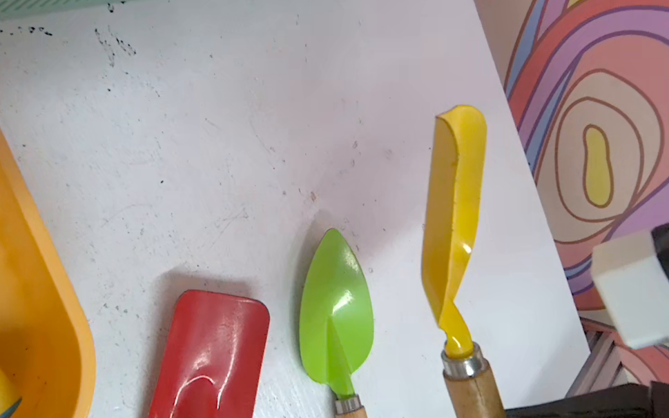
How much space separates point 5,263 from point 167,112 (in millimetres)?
123

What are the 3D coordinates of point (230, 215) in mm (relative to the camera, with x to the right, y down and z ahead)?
(-70, 4, 305)

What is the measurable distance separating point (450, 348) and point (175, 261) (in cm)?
16.3

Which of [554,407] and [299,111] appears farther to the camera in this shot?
[299,111]

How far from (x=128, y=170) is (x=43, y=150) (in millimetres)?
46

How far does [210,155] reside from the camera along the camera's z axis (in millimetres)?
300

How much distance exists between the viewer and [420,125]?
447 millimetres

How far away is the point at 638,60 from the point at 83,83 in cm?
53.6

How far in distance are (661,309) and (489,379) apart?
0.086 metres

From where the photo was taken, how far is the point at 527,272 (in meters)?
0.535

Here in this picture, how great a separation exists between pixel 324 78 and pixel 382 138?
0.242 ft

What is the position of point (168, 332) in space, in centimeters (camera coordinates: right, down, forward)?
(-10.0, 6.9, 26.9)

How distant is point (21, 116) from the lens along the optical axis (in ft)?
0.750

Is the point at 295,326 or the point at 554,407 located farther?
the point at 295,326

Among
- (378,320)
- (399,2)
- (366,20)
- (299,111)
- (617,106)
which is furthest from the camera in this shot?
(617,106)

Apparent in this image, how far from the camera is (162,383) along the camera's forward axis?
0.257 meters

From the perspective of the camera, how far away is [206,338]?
0.270m

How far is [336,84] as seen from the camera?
0.383 metres

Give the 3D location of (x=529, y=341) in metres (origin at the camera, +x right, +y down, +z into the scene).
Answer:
(0.203, 0.130, 0.517)

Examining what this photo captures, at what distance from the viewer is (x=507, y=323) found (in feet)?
1.626

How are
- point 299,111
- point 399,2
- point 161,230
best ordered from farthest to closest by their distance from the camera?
point 399,2 > point 299,111 > point 161,230

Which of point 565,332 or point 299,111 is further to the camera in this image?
point 565,332

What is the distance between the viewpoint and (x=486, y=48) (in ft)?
1.776
